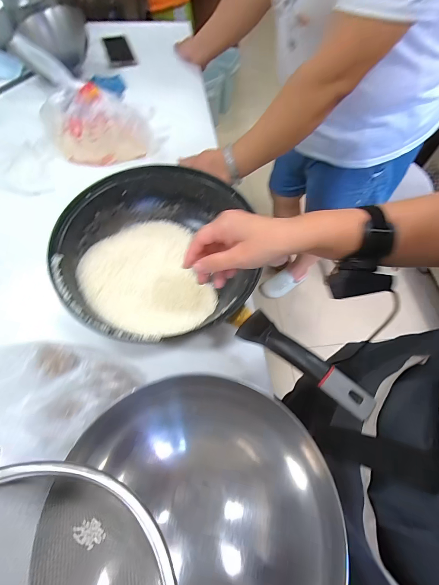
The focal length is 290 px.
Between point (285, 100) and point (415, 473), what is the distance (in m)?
0.543

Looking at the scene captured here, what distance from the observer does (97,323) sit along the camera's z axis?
0.383 metres

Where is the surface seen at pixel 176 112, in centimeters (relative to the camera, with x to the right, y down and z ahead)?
(-14.2, -59.5, 94.9)

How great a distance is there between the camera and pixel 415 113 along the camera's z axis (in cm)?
62.7

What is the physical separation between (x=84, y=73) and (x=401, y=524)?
1188 mm

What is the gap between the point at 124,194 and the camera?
52.3cm

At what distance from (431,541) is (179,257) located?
0.461 m

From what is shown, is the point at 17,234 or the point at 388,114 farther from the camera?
the point at 388,114

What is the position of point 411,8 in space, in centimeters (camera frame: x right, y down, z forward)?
(26.6, -39.1, 39.6)

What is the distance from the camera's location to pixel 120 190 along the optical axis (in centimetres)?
51.7

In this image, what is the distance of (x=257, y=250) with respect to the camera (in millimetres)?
296

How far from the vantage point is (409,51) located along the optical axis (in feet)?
1.711

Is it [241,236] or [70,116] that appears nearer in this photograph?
[241,236]

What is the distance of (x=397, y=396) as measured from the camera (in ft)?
1.007

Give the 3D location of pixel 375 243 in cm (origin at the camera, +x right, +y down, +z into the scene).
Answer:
(16.4, -5.1, 30.2)

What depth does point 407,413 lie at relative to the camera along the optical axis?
0.950 ft

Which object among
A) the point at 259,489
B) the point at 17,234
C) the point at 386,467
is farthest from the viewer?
the point at 17,234

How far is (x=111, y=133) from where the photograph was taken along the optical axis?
1.996 feet

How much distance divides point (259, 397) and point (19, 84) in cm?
103.8

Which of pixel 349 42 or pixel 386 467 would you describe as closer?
pixel 386 467

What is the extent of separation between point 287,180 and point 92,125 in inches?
26.70

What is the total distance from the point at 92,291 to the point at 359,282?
384 millimetres

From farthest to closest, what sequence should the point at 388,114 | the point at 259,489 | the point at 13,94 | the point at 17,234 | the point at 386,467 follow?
1. the point at 13,94
2. the point at 388,114
3. the point at 17,234
4. the point at 259,489
5. the point at 386,467
